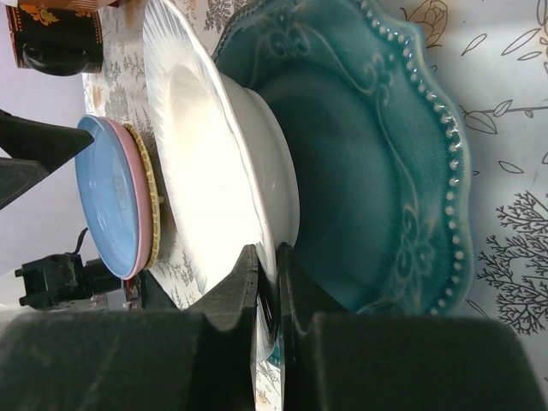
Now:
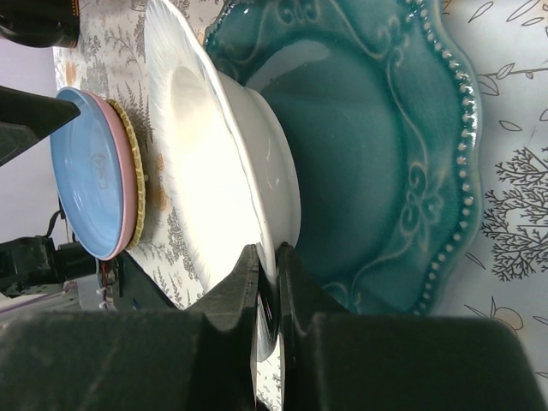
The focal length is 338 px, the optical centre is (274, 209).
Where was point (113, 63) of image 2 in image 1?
[131, 88]
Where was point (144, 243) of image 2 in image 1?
[162, 262]
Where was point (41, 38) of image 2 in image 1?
[68, 67]
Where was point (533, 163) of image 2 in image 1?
[537, 209]
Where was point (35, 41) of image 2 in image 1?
[62, 70]
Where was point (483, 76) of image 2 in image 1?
[479, 113]
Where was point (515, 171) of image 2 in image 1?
[518, 217]
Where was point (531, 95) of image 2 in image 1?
[531, 135]
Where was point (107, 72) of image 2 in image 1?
[126, 96]
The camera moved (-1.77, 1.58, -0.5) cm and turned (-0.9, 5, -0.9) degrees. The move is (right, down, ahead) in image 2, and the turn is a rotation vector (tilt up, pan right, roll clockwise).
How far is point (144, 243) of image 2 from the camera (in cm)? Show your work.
In image 1: (162, 262)
Lens distortion: small
Corrected for the turn = (162, 262) rotated by (0.9, -5, 0.9) degrees = (128, 256)
Parallax in x = 128 - 144 = -16 px
Pixels from centre = 128 - 274 = -146 px
Depth = (focal length · move right - pixels from centre · move ahead) / parallax = (338 · (-1.77) - (-146) · (-0.5)) / (-16) = (-598.26 - 73) / (-16) = -671.26 / (-16) = 42.0 cm
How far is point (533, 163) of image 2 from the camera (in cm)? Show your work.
In image 1: (537, 209)
Lens distortion: small
Corrected for the turn = (537, 209) rotated by (0.9, -5, 0.9) degrees = (493, 208)
Parallax in y = 208 - 163 = 45 px
Pixels from centre = 208 - 209 = -1 px
Depth = (focal length · move down - pixels from centre · move ahead) / parallax = (338 · 1.58 - (-1) · (-0.5)) / 45 = (534.04 - 0.5) / 45 = 533.54 / 45 = 11.9 cm
